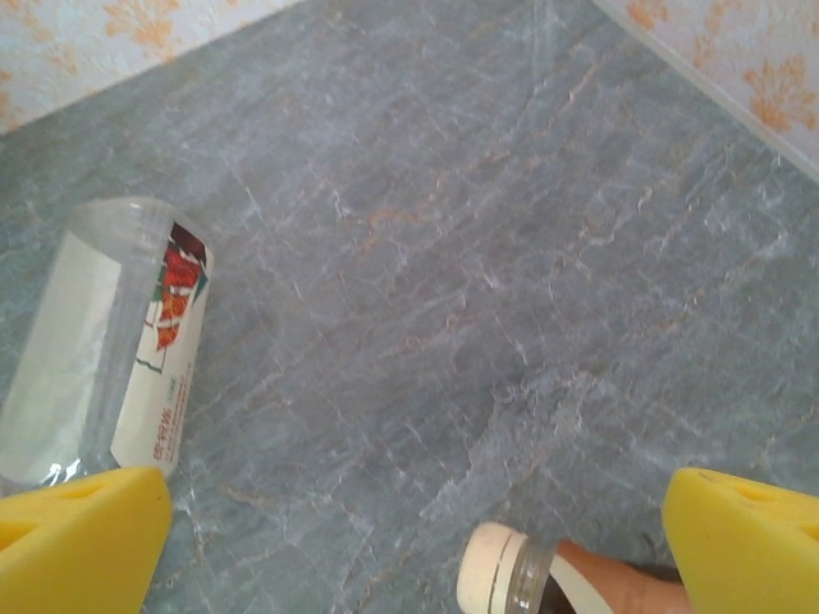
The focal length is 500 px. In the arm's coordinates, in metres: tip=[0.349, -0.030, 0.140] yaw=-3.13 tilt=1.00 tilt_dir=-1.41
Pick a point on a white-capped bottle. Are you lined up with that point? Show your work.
White-capped bottle: pixel (509, 578)
Spot straight below the gripper: (476, 539)
Offset right in the picture ≈ 0.010 m
Offset up in the picture ≈ -0.012 m
Picture right, in the arm's axes = (cos(yaw), sin(yaw)) = (cos(-3.13), sin(-3.13)) = (-1.000, -0.012)
Picture up, in the arm's axes = (-sin(yaw), cos(yaw)) = (0.012, -1.000)
Move = offset right × picture right + offset up × picture up = 0.010 × (-1.000, -0.012) + (-0.012) × (0.012, -1.000) = (-0.010, 0.012) m
Goal = tip + move = (0.349, -0.030) + (-0.010, 0.012) = (0.339, -0.018) m
Length of the move = √((-0.010)² + 0.012²) = 0.016 m
Lined up (within 0.02 m)? 0.016 < 0.02, so yes
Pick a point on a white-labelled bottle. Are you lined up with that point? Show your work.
White-labelled bottle: pixel (103, 344)
Spot straight below the gripper: (476, 539)
Offset right in the picture ≈ -0.149 m
Offset up in the picture ≈ 0.075 m
Picture right, in the arm's axes = (cos(yaw), sin(yaw)) = (cos(-3.13), sin(-3.13)) = (-1.000, -0.012)
Picture up, in the arm's axes = (-sin(yaw), cos(yaw)) = (0.012, -1.000)
Move = offset right × picture right + offset up × picture up = -0.149 × (-1.000, -0.012) + 0.075 × (0.012, -1.000) = (0.150, -0.073) m
Goal = tip + move = (0.349, -0.030) + (0.150, -0.073) = (0.499, -0.103) m
Length of the move = √(0.150² + (-0.073)²) = 0.167 m
Lined up (within 0.02 m)? 0.167 ≥ 0.02, so no
